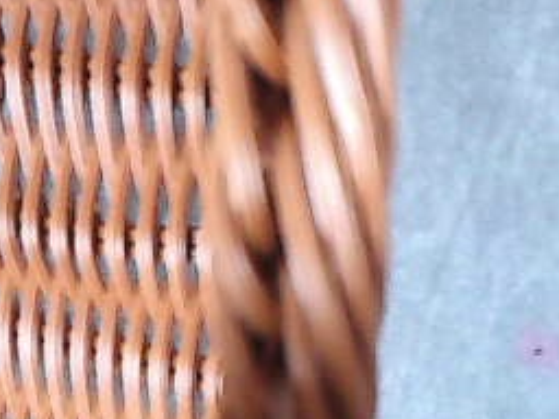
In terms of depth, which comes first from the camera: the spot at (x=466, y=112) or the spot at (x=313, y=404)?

the spot at (x=313, y=404)

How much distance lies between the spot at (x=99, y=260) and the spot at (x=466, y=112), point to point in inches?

~4.4 inches

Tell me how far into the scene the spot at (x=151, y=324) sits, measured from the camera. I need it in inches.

~6.6 inches

